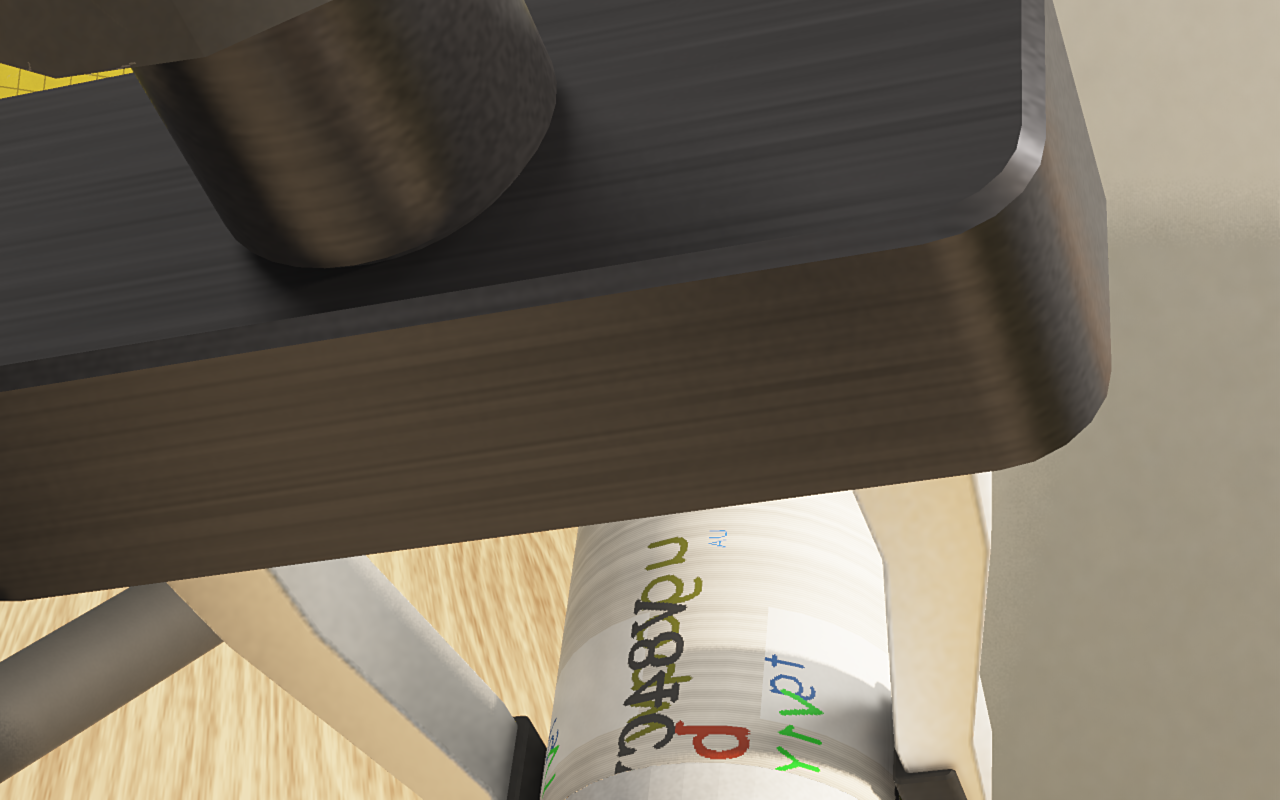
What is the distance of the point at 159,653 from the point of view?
1.935 ft

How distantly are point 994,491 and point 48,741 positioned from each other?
218.2cm

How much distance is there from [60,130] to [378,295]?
6.6cm

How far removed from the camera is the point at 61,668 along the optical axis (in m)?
0.566

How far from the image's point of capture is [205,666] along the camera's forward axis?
0.894 metres

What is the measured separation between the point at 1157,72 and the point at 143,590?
2069 mm

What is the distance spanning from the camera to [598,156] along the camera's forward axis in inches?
12.04

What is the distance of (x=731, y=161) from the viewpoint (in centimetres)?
29.8

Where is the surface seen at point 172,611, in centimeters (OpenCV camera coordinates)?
(-10.5, 4.7, 59.6)

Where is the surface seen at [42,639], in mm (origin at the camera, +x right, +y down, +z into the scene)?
(-129, 52, 577)

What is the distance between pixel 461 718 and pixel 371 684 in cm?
2.3

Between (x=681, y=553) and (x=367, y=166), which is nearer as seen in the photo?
(x=367, y=166)

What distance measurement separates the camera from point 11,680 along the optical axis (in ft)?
1.827

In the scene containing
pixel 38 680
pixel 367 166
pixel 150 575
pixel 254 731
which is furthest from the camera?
pixel 254 731

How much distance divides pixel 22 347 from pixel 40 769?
1.627ft

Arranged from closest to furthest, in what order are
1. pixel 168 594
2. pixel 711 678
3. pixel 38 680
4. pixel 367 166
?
pixel 367 166 < pixel 711 678 < pixel 38 680 < pixel 168 594

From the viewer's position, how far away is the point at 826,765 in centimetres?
38.9

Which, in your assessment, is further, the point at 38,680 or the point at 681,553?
the point at 38,680

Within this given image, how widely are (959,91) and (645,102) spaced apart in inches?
1.50

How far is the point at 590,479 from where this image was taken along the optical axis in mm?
317

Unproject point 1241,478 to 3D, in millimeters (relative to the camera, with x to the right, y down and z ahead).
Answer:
(570, 74, 2528)

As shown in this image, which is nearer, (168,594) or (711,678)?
(711,678)

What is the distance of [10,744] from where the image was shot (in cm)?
54.9
